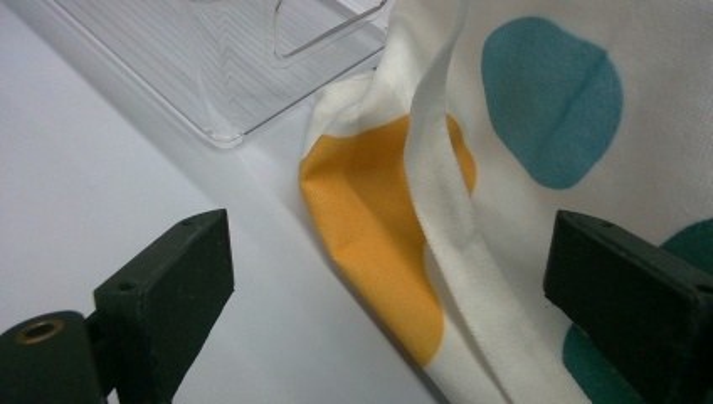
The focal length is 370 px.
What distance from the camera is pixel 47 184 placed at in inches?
6.00

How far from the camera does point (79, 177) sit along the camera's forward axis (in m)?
0.157

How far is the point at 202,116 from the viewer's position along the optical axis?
0.185 metres

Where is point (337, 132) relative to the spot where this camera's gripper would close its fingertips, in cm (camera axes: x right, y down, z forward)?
(-1.7, -3.5, 3.8)

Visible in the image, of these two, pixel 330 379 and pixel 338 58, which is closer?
pixel 330 379

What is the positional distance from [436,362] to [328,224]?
0.068 m

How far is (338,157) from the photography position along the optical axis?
0.158m

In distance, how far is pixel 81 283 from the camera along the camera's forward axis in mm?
135

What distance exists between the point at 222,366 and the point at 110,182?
3.70 inches

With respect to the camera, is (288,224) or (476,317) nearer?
(476,317)

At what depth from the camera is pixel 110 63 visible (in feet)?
0.635

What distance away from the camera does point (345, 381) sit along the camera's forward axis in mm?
134

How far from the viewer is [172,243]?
7.5 centimetres

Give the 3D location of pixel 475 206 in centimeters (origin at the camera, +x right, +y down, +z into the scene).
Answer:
(5.1, 0.2, 15.8)

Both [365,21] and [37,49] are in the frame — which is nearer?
[37,49]

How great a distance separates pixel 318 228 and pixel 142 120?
10.4 centimetres

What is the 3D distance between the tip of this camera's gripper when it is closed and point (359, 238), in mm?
48

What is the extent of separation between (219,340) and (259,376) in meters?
0.020

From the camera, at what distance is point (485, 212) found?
156mm

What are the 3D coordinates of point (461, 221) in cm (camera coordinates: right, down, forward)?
(4.2, 0.8, 14.7)

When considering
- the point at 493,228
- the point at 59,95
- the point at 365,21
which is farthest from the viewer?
the point at 365,21

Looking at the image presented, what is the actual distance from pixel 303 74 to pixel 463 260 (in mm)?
142

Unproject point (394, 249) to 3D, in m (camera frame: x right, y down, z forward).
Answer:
(0.017, 0.021, 0.158)

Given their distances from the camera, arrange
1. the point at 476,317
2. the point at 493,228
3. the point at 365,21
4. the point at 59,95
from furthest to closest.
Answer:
1. the point at 365,21
2. the point at 59,95
3. the point at 493,228
4. the point at 476,317

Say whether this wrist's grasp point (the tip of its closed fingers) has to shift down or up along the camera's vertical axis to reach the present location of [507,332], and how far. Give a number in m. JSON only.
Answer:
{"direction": "down", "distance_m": 0.039}

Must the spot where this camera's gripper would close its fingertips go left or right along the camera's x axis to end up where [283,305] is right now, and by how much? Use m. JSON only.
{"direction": "left", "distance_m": 0.037}
